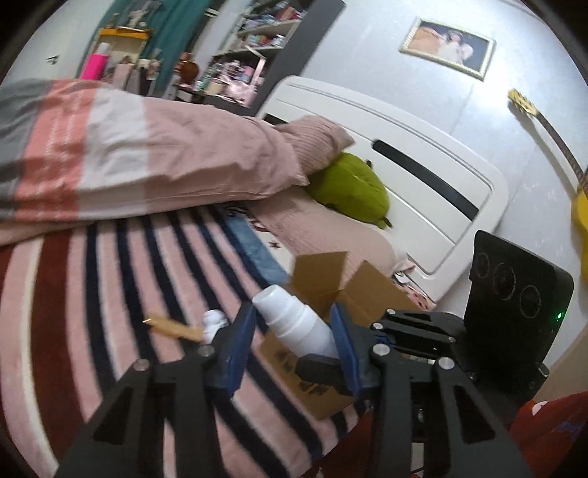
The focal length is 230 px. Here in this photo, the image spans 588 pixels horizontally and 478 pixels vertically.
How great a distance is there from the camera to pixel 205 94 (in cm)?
116.0

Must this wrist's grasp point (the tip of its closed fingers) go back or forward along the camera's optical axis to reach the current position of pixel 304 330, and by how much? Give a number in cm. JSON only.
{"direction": "back", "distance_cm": 2.2}

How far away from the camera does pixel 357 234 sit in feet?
2.182

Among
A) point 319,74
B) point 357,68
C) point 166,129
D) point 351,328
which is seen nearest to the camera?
point 351,328

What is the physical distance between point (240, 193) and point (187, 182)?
15.6 cm

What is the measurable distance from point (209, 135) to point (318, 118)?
0.371 metres

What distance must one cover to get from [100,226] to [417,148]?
1.067 meters

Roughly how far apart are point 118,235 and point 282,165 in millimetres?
450

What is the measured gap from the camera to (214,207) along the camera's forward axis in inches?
25.05

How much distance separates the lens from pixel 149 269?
0.350 meters

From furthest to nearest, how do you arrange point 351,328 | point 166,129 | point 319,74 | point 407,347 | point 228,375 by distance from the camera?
1. point 319,74
2. point 166,129
3. point 407,347
4. point 351,328
5. point 228,375

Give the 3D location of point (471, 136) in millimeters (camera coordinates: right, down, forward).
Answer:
(784, -493, 661)

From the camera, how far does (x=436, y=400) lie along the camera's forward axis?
5.3 cm

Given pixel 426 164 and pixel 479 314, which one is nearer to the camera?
pixel 479 314

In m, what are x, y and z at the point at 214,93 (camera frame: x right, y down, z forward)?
(-0.534, -1.061, 1.210)

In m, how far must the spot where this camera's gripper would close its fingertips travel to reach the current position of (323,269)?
0.206

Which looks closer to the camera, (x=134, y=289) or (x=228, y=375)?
(x=228, y=375)

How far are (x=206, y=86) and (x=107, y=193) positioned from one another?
1.380 m

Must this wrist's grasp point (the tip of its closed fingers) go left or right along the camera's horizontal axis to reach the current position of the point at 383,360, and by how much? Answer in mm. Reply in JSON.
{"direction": "right", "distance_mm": 34}

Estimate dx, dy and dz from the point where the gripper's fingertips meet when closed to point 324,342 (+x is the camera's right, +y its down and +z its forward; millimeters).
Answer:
(17, 15, -19)

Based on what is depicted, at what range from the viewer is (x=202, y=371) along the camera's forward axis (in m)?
0.067

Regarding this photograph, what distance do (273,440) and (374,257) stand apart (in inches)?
20.31

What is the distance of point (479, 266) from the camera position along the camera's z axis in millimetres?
121

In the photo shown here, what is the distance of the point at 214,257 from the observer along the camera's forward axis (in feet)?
1.527

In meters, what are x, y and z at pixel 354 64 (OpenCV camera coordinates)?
(0.382, -1.138, 1.010)

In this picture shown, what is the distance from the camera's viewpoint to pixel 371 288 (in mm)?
356

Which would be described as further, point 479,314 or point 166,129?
point 166,129
